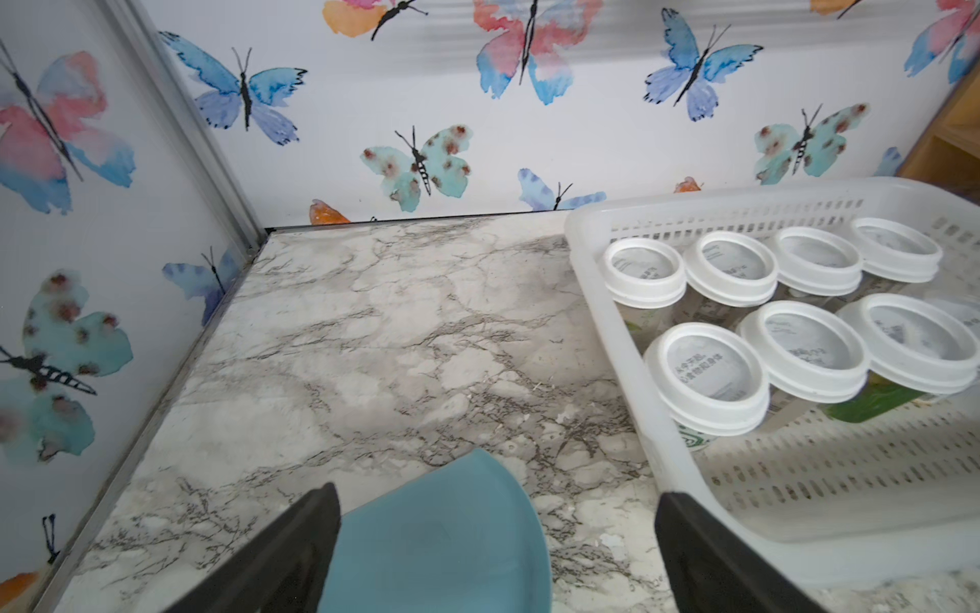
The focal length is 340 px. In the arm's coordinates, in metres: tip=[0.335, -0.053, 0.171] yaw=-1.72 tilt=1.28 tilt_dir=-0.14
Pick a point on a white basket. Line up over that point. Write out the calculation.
White basket: at (852, 503)
Where the gripper would land: (500, 608)
Gap right in the picture: about 0.244 m
Gap up in the picture: about 0.053 m
Picture right, in the arm's axes = (cos(yaw), sin(yaw)) = (cos(-1.72), sin(-1.72)) = (-0.149, -0.989)
Picture up, in the arm's axes = (-sin(yaw), cos(yaw)) = (0.989, -0.149)
Move = gap right * picture right + gap up * picture up = 0.244 * (-0.149, -0.989) + 0.053 * (0.989, -0.149) = (0.016, -0.249) m
Target = tip + move = (0.335, -0.053) + (0.016, -0.249) = (0.351, -0.302) m
Length of the move = sqrt(0.016^2 + (-0.249)^2) = 0.250 m
Lined up before moving (within 0.02 m)? 0.250 >= 0.02, so no
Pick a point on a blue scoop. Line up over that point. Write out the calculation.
Blue scoop: at (444, 545)
Where the gripper would land: (500, 608)
Gap right in the picture: about -0.037 m
Gap up in the picture: about 0.031 m
Picture right, in the arm's axes = (cos(yaw), sin(yaw)) = (cos(-1.72), sin(-1.72)) = (-0.149, -0.989)
Picture up, in the arm's axes = (-sin(yaw), cos(yaw)) = (0.989, -0.149)
Move = gap right * picture right + gap up * picture up = -0.037 * (-0.149, -0.989) + 0.031 * (0.989, -0.149) = (0.036, 0.032) m
Target = tip + move = (0.335, -0.053) + (0.036, 0.032) = (0.371, -0.021) m
Length of the move = sqrt(0.036^2 + 0.032^2) = 0.048 m
Lined up before moving (within 0.02 m)? 0.048 >= 0.02, so no
